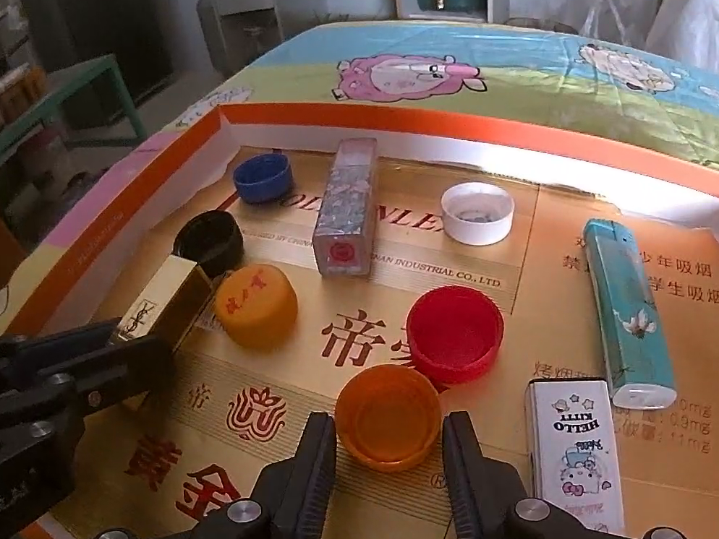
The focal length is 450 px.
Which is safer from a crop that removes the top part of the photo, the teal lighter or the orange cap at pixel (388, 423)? The orange cap
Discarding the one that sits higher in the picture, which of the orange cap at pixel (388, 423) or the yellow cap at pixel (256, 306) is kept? The orange cap
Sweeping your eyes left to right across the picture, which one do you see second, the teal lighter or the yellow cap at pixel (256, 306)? The teal lighter
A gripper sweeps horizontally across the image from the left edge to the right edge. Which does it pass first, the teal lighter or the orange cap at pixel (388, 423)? The orange cap
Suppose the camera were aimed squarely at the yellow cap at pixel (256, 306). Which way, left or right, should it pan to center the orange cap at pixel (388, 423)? Right
